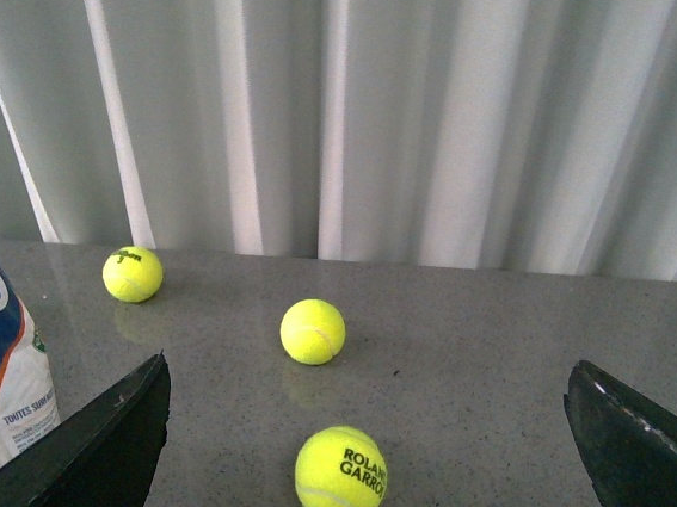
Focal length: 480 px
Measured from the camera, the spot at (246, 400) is 45.4cm away.
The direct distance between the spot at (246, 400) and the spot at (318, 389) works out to 7.1cm.
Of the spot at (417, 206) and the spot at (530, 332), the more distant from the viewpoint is the spot at (417, 206).
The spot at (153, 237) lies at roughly 69.0cm from the camera.
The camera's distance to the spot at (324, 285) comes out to 64.1cm.
